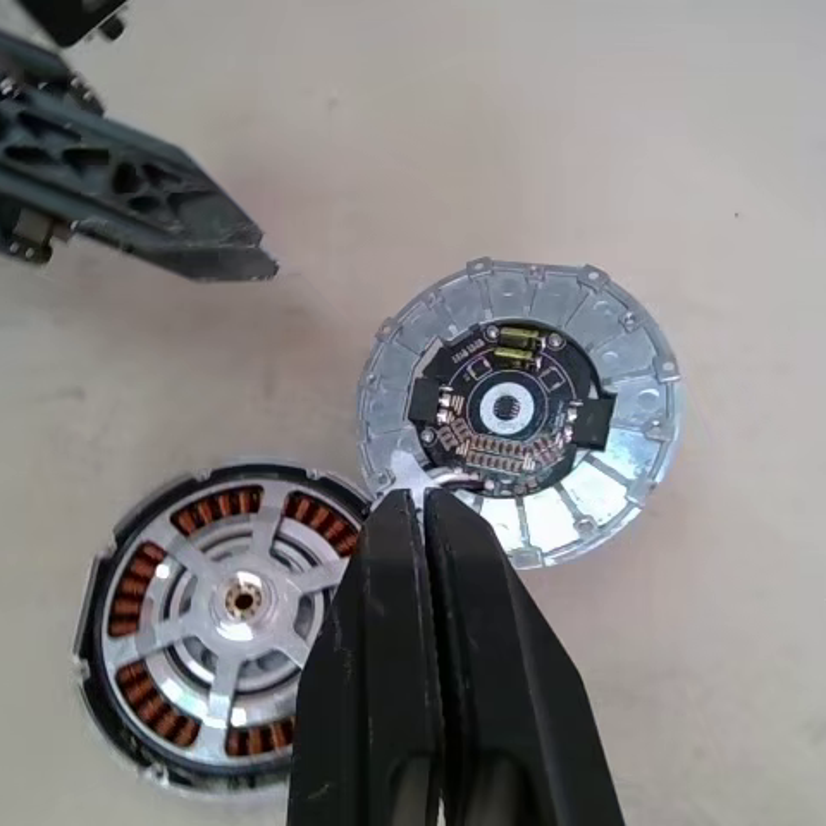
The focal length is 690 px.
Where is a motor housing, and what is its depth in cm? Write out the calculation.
Location: (141, 680)
Endpoints: (157, 778), (251, 465)
Span in pixels = √((251 − 157)² + (778 − 465)²) = 327 px
Real span ≈ 8.5 cm
Depth = focal length × real span ÷ span in pixels = 690 × 8.5 ÷ 327 = 17.9 cm
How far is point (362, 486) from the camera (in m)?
0.236
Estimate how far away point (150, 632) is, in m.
0.183
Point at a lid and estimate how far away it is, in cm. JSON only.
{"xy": [520, 413], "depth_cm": 19.0}
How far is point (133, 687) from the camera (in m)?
0.175
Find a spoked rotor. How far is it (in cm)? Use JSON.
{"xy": [236, 603], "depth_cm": 18.5}
